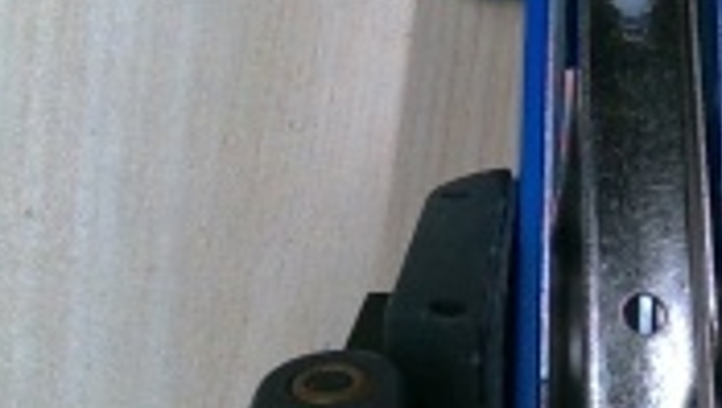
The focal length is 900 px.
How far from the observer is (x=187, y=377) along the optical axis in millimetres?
139

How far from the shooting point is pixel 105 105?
0.14 meters

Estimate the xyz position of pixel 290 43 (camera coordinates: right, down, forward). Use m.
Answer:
(-0.010, -0.024, 0.142)

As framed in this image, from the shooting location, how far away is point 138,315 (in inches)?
5.54

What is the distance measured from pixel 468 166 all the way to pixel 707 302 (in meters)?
0.06

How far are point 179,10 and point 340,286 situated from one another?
4.7 centimetres

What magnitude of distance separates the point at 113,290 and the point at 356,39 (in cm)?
5.1

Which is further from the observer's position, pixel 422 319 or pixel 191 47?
pixel 191 47

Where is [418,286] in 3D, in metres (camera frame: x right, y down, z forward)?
(0.005, 0.007, 0.080)

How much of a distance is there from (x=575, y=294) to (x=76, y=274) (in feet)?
0.27

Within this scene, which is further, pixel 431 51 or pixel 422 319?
pixel 431 51

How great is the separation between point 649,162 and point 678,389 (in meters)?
0.02

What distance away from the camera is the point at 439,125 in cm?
13.9

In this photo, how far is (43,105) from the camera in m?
0.14

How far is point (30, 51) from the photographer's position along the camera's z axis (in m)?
0.14

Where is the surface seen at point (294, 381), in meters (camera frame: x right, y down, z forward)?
(-0.005, 0.014, 0.075)

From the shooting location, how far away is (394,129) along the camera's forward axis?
139 mm

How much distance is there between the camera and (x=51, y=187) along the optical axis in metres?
0.14

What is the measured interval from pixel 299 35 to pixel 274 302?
4.0 centimetres

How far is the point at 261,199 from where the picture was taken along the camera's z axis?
14.0cm
